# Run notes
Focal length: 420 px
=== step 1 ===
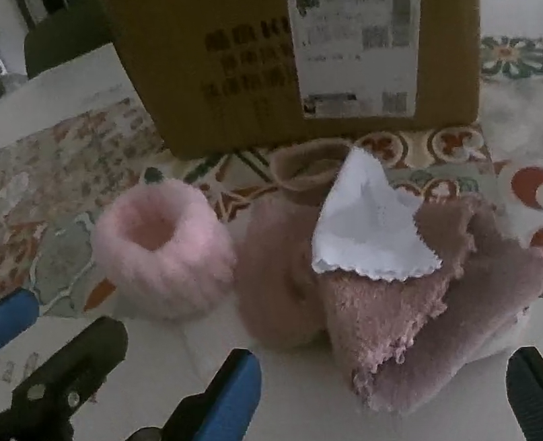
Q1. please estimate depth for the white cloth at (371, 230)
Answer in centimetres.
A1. 18.3

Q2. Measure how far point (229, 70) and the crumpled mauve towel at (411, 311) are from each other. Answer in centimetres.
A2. 19.3

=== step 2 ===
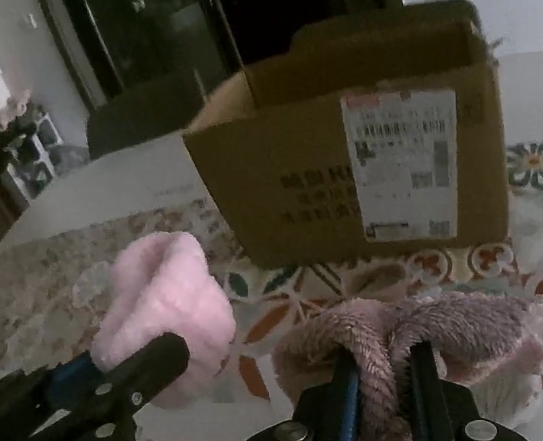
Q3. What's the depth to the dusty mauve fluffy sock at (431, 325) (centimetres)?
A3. 10.7

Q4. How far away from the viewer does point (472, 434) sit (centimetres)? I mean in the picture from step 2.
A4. 6.4

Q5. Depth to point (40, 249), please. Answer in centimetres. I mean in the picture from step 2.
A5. 72.3

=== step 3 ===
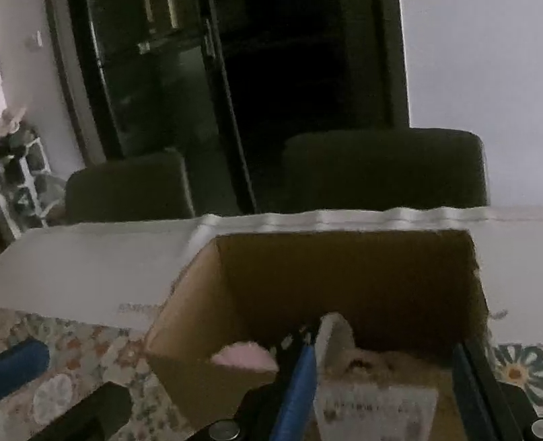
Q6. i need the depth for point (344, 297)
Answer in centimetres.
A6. 37.2

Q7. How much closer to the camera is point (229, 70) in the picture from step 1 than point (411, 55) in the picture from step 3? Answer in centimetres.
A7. 99.0

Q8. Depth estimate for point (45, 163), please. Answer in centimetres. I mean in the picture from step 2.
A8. 200.0

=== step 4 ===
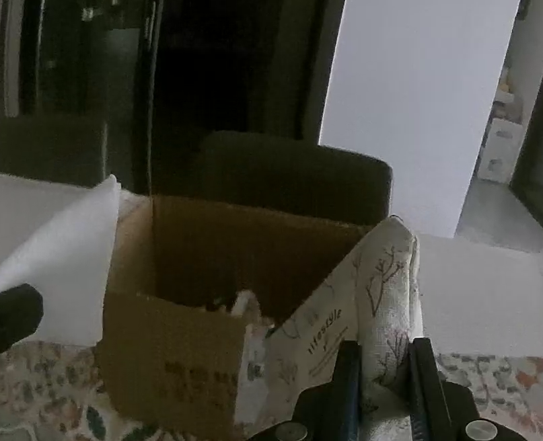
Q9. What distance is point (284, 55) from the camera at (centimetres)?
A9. 154.9

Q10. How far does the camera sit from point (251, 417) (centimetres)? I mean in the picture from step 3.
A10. 8.9

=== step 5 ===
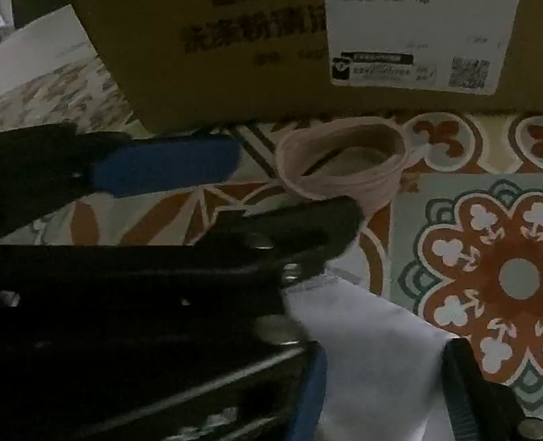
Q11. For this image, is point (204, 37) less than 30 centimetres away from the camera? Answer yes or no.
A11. yes

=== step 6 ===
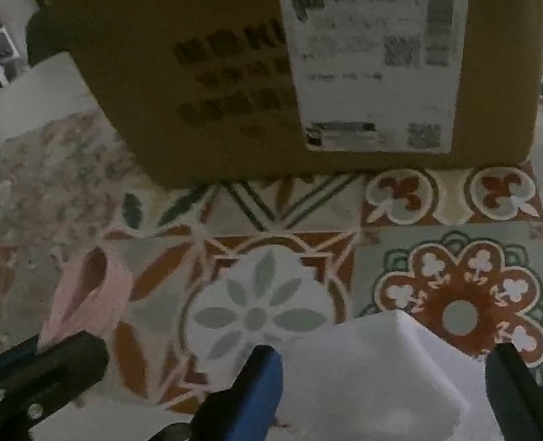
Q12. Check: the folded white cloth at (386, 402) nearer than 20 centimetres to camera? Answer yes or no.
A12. yes

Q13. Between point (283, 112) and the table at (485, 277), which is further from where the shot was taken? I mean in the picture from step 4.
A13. point (283, 112)

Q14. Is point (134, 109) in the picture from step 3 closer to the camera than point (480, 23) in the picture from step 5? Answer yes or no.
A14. no

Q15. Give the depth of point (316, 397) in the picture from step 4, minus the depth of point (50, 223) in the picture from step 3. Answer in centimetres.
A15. -188.8

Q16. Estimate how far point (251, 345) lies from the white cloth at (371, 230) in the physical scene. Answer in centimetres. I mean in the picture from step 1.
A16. 8.2

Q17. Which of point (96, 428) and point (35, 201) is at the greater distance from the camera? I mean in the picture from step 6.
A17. point (35, 201)

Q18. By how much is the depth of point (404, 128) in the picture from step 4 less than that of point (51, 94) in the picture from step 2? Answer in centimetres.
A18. 54.0

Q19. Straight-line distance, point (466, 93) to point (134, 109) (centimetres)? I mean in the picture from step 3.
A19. 147.1

